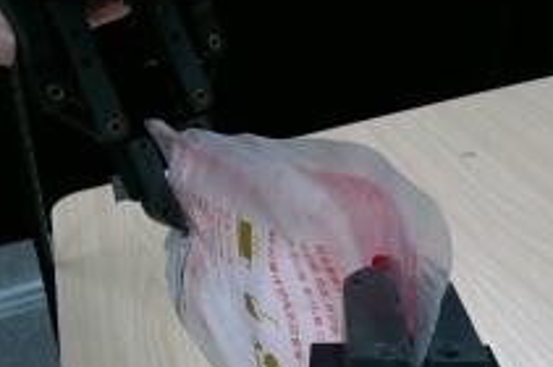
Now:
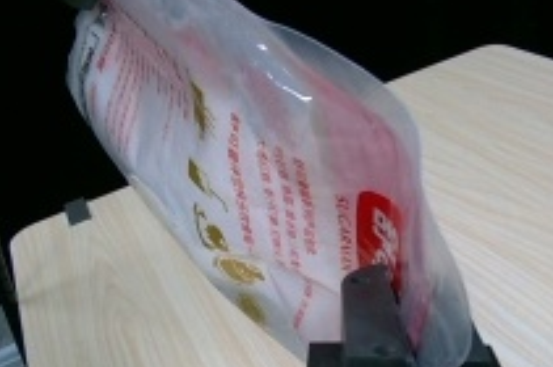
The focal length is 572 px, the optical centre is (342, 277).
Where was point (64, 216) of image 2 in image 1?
[109, 189]
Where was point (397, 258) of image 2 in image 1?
out of view
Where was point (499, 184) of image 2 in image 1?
out of view
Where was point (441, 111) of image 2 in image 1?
[514, 141]
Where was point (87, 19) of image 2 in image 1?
moved
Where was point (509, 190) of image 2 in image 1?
out of view
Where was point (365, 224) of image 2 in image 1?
out of view
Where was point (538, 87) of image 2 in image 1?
out of view
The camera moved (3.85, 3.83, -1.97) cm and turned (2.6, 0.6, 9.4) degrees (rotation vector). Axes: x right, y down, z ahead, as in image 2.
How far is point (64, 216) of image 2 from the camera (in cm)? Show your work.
Match in image 1: (109, 189)
Lens distortion: small
With the camera's turn undone = (109, 189) rotated by (-2.6, -0.6, -9.4) degrees = (94, 255)
Disparity in y = 255 - 216 = 39 px
Pixels from centre = 255 - 277 = -22 px
Depth = (focal length * move down - pixels from centre * move ahead) / disparity = (572 * 3.83 - (-22) * (-1.97)) / 39 = (2190.76 - 43.34) / 39 = 2147.42 / 39 = 55.1 cm
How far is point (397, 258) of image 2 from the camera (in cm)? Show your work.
Match in image 1: out of view, so can't triangulate
Depth by eye ~ 10.9 cm
